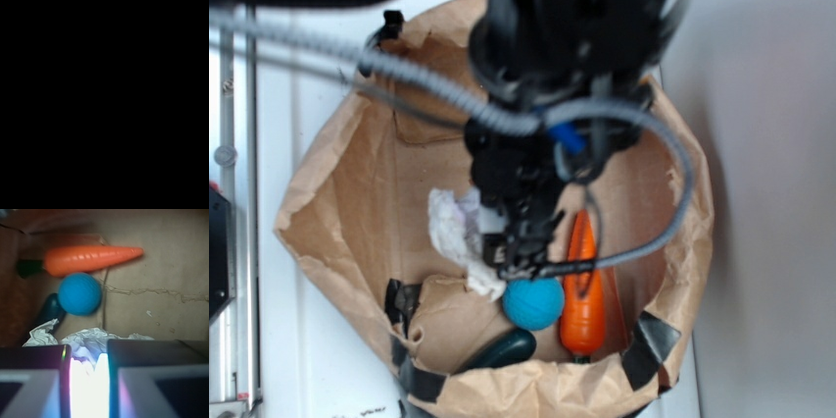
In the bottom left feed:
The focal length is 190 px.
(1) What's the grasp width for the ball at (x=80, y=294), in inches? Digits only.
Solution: 1.6
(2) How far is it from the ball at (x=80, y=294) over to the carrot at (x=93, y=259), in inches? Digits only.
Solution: 1.4
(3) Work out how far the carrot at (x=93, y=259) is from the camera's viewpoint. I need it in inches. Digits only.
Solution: 6.9
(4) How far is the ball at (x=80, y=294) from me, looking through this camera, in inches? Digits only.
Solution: 6.5
